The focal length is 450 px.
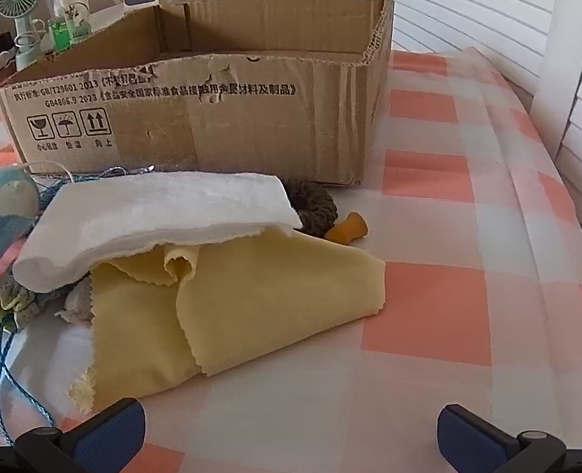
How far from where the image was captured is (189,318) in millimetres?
162

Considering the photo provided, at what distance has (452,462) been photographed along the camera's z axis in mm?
114

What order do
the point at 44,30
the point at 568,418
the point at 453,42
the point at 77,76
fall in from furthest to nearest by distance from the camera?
the point at 44,30
the point at 453,42
the point at 77,76
the point at 568,418

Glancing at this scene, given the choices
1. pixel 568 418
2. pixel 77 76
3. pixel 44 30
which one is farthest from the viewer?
pixel 44 30

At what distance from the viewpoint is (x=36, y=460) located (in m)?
0.07

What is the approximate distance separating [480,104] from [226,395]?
0.34 metres

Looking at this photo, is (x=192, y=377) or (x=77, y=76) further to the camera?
(x=77, y=76)

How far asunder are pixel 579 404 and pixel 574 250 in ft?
0.33

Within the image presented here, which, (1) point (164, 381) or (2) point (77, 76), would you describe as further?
(2) point (77, 76)

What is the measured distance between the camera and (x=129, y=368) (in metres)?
0.16

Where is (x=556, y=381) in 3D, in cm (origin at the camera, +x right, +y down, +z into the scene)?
(11.2, 5.7, 16.1)

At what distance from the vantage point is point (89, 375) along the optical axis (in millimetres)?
172

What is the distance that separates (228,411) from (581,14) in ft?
1.28

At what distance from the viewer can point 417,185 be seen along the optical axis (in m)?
0.27

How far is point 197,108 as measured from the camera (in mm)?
247

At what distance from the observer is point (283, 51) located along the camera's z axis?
1.488ft

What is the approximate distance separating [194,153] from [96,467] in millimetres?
206

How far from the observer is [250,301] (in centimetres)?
17.1

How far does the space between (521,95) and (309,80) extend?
0.35m

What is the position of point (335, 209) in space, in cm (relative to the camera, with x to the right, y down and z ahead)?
(2.4, -1.5, 24.4)

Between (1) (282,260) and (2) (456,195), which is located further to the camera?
(2) (456,195)

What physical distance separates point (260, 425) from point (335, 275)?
0.07 meters

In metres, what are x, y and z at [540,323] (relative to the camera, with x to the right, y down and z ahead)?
(0.115, 0.037, 0.185)
